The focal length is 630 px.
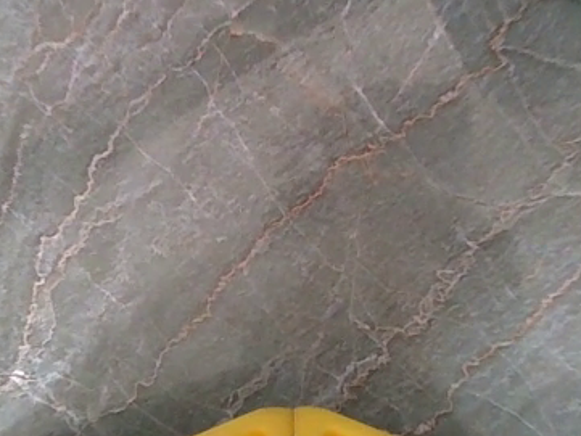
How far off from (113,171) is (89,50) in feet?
0.08

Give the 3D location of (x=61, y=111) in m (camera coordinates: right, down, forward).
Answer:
(-0.047, -0.022, 0.128)

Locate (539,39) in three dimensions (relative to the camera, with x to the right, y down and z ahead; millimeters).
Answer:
(45, -32, 112)

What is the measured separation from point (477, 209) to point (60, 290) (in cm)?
8.6

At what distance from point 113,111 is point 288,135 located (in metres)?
0.04

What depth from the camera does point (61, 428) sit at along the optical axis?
5.40 inches

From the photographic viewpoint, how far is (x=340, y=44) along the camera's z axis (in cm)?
11.8

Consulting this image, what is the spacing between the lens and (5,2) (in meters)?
0.13

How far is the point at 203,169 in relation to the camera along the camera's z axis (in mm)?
125

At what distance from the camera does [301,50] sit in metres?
0.12

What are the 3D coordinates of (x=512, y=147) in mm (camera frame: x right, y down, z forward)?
(41, -13, 115)

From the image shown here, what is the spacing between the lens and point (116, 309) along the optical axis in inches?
5.18

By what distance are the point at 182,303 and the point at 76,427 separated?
1.47 inches

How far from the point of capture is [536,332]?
4.70 inches

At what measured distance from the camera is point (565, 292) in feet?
0.39

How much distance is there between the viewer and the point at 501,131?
0.12 meters

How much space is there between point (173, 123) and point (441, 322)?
6.5cm
